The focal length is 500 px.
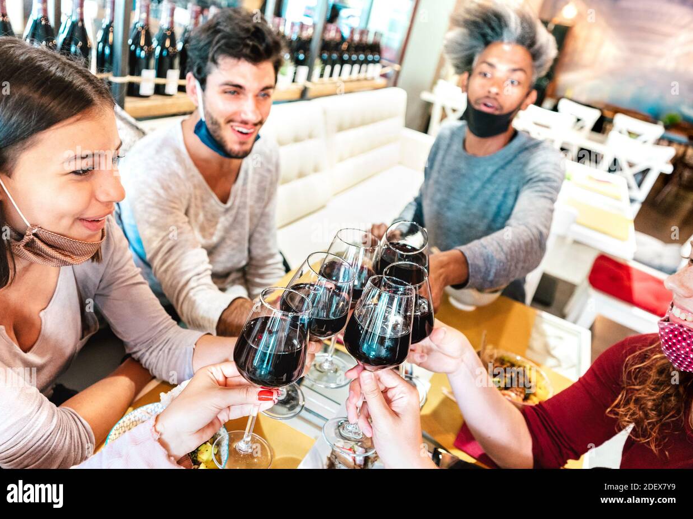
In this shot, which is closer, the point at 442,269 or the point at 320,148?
the point at 442,269

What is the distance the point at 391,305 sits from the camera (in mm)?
817

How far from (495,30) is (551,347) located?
1171mm

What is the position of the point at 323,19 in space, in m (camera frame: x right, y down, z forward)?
(-0.13, -1.37, 2.84)

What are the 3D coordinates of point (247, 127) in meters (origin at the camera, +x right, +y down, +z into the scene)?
(-0.32, -0.43, 1.63)

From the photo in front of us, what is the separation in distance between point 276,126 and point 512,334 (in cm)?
154

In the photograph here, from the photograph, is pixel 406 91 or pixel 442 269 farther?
pixel 406 91

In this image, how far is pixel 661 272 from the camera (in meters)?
3.32

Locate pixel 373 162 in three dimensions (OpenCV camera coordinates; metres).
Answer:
(0.20, -0.72, 3.69)

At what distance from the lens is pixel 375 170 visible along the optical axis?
3772 millimetres

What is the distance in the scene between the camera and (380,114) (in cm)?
372

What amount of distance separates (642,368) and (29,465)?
1187mm

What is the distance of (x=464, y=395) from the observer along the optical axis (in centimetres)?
106

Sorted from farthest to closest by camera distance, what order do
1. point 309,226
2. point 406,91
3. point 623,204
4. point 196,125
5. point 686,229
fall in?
1. point 686,229
2. point 406,91
3. point 623,204
4. point 309,226
5. point 196,125

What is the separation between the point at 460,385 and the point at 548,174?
100 cm

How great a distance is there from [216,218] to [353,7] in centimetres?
288

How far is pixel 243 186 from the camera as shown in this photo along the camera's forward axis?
179cm

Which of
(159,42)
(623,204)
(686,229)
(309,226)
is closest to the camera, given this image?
(159,42)

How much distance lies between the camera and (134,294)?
1.19 meters

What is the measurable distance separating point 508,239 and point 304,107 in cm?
163

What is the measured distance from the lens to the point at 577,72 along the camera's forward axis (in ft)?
26.3

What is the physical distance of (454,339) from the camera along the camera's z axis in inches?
41.6

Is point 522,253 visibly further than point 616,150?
No
